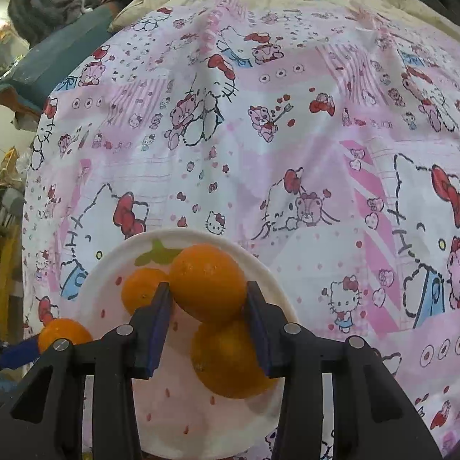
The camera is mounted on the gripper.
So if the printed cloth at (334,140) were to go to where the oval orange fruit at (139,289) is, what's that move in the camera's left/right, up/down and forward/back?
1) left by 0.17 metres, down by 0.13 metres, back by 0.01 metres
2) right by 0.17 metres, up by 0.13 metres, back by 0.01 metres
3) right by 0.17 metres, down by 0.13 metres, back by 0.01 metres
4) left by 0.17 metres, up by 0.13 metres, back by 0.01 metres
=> 1
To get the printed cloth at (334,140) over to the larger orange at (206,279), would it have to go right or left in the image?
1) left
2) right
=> 1
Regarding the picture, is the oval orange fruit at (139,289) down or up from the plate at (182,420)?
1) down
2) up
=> 2
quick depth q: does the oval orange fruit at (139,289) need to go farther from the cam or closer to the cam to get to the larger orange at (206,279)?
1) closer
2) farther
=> 1
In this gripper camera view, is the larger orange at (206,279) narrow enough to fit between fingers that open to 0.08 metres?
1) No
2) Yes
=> 2
